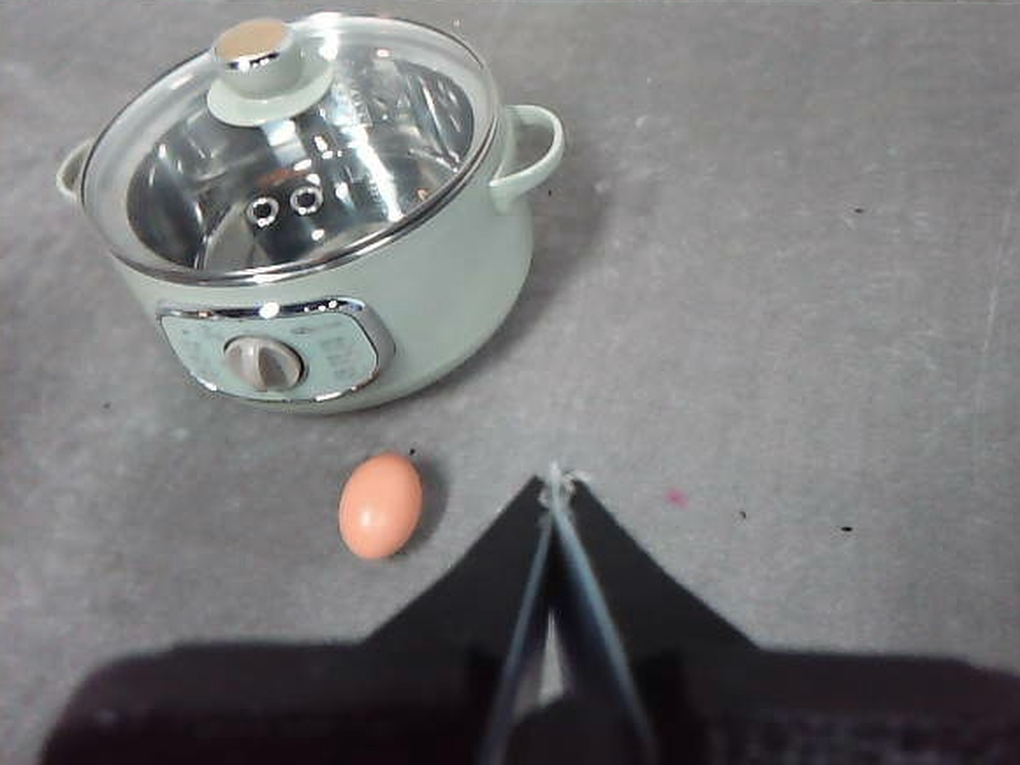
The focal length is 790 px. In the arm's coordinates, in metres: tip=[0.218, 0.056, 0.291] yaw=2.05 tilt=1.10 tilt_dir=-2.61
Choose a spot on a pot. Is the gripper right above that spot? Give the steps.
Pot: at (366, 301)
Spot straight below the gripper: below the image
Gap right in the image: about -0.117 m
Gap up in the image: about 0.214 m
Image right, in the arm's axes = (cos(yaw), sin(yaw)) = (cos(2.05), sin(2.05)) = (-0.461, 0.887)
Image up, in the arm's axes = (-sin(yaw), cos(yaw)) = (-0.887, -0.461)
Move = gap right * image right + gap up * image up = -0.117 * (-0.461, 0.887) + 0.214 * (-0.887, -0.461) = (-0.136, -0.202) m
Goal = tip + move = (0.218, 0.056) + (-0.136, -0.202) = (0.082, -0.146) m
Distance to move = sqrt((-0.136)^2 + (-0.202)^2) = 0.244 m
Lined up (within 0.02 m)? 0.244 >= 0.02, so no
